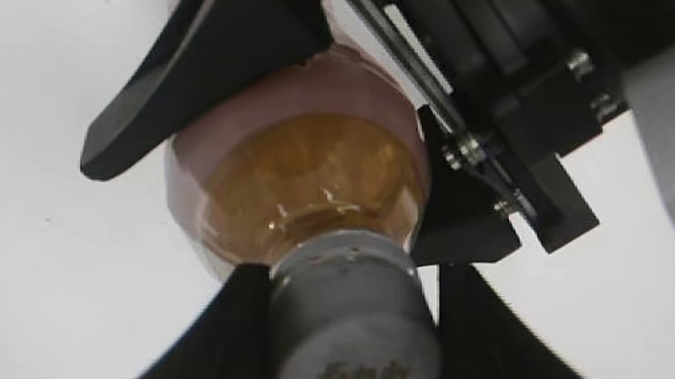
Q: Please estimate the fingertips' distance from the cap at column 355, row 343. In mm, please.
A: around 17mm
